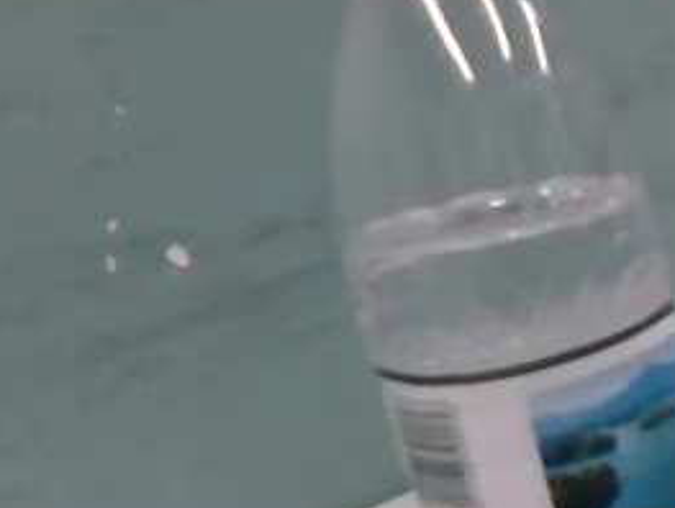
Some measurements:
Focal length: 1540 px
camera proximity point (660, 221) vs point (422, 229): point (422, 229)
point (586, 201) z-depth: 29 cm
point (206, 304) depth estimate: 59 cm
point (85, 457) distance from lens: 57 cm
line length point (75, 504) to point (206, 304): 9 cm
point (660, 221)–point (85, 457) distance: 28 cm
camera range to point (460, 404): 30 cm
